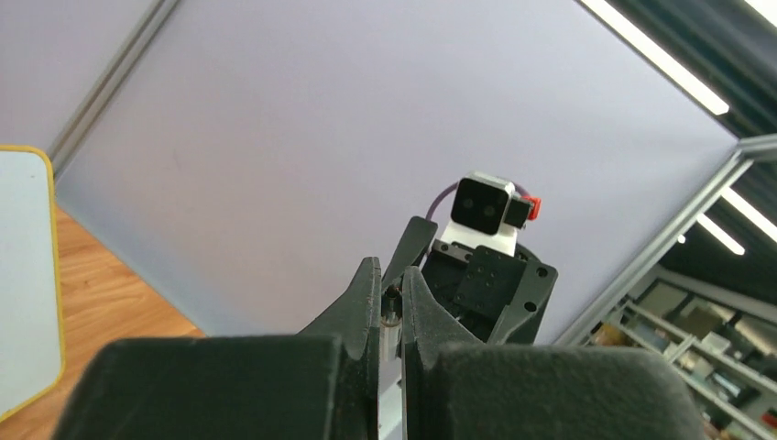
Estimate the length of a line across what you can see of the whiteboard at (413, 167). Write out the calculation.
Physical span ≈ 125.4 cm
Edges: (76, 159), (710, 175)
Apparent span = sqrt((710 - 76)^2 + (175 - 159)^2) = 634 px
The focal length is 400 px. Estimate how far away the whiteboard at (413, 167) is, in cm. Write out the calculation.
Distance from the camera = focal length * physical span / apparent span = 400 * 125.4 / 634 = 79.1 cm
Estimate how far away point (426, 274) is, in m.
0.301
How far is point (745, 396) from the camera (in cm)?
365.9
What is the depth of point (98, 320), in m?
0.607
